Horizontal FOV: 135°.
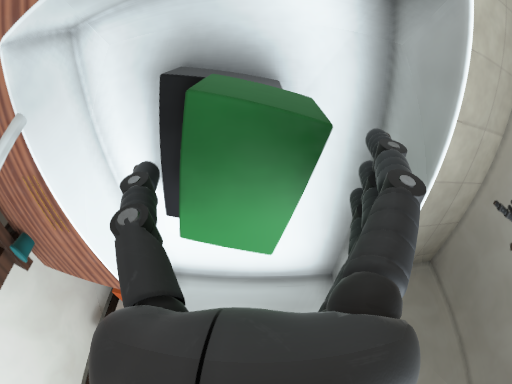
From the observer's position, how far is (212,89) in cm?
10.5

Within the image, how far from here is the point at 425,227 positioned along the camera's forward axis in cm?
141.1

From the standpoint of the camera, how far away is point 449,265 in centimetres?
143.1

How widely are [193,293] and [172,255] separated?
0.09 metres

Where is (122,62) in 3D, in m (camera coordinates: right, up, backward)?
(-0.143, 0.139, -0.173)

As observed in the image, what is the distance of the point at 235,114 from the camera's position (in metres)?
0.11

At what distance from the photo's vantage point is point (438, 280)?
1.55 meters

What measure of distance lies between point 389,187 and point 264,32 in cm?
17.6

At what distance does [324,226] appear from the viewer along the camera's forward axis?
0.32 m

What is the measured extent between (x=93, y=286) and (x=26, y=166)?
51.35 inches

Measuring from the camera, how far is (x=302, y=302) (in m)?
0.37

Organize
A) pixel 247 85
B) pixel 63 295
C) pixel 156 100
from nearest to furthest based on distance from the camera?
pixel 247 85 < pixel 156 100 < pixel 63 295

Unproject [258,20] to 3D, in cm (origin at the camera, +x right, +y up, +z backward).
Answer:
(0.2, 15.5, -15.4)

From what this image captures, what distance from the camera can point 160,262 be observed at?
73mm

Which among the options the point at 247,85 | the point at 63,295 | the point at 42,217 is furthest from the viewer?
the point at 63,295

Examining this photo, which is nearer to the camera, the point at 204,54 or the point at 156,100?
the point at 204,54

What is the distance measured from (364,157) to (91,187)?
1.114 feet

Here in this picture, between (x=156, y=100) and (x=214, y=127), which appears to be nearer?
(x=214, y=127)

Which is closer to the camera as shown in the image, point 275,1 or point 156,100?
point 275,1

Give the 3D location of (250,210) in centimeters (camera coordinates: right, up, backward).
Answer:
(-0.4, -1.3, -14.7)

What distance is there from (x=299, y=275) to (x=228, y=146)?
1.194 ft

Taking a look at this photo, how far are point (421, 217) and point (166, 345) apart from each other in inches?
72.88

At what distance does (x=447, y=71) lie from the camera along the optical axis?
0.306 feet
